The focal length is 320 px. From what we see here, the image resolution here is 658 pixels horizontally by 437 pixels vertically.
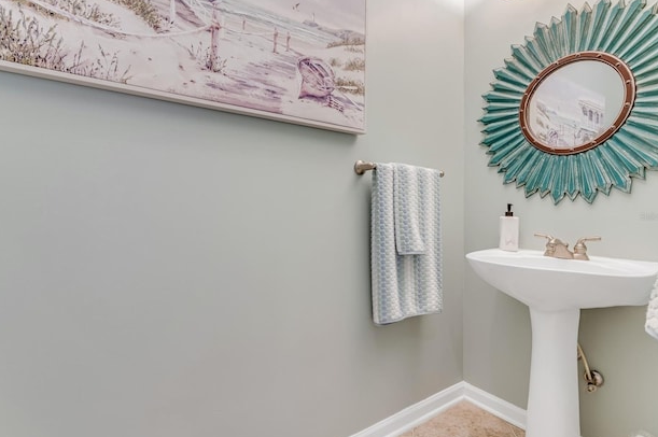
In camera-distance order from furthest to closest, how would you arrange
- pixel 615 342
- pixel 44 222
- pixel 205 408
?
1. pixel 615 342
2. pixel 205 408
3. pixel 44 222

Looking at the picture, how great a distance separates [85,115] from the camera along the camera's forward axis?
0.80 m

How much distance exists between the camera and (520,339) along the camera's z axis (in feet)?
4.62

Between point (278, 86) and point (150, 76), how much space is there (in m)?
0.36

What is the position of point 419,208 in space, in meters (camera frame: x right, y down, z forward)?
(0.36, -0.04, 1.27)

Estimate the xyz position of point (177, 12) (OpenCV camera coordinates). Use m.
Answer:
(-0.42, -0.57, 0.87)

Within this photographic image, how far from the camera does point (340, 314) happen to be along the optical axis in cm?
121

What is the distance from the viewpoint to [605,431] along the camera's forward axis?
1.18 m

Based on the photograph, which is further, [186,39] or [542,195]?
[542,195]

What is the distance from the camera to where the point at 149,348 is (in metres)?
0.88

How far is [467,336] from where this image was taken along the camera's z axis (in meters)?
1.61

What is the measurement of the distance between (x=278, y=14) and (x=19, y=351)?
3.75ft

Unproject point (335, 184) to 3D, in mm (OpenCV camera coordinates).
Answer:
(26, -128, 1199)

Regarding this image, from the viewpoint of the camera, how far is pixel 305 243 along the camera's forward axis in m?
1.13

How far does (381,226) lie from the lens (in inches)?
46.7

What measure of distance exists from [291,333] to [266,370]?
0.14 meters

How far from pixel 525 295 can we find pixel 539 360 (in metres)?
0.28

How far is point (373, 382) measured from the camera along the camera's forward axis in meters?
1.30

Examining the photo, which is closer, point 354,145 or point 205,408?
point 205,408

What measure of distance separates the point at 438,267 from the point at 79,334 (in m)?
1.22

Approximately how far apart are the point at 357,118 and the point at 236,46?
47cm

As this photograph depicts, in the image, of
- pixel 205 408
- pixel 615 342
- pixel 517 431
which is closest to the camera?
pixel 205 408

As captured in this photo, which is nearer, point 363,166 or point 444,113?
point 363,166
